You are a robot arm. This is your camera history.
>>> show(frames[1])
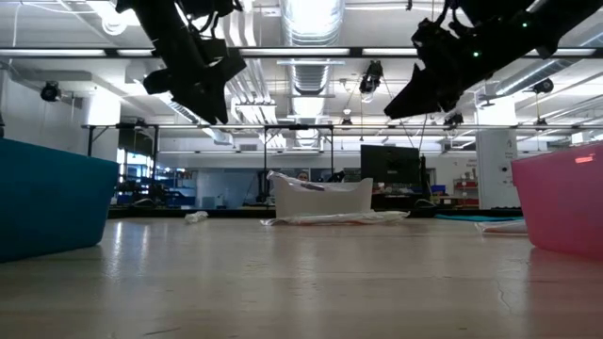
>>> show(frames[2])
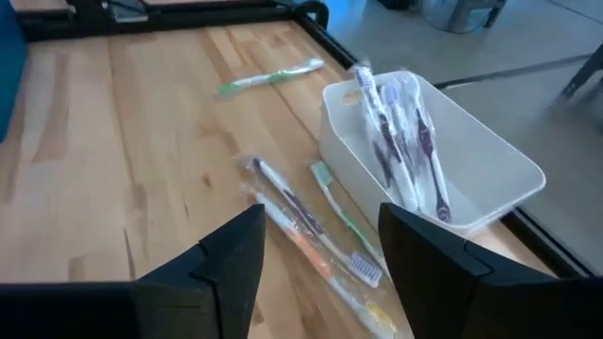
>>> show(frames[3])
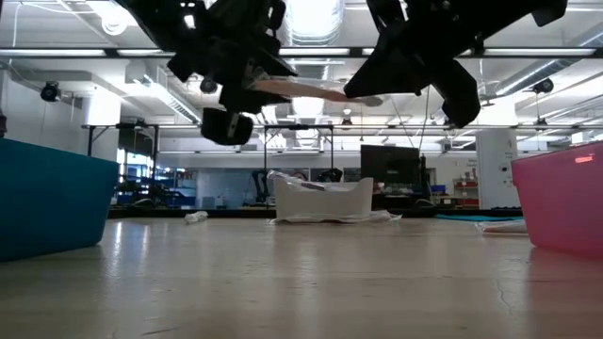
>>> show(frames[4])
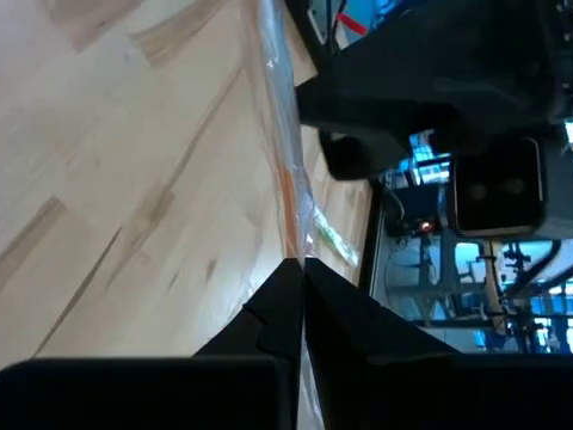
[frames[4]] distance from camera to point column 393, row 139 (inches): 7.3
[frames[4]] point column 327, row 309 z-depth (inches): 3.1
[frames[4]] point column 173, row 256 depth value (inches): 10.9
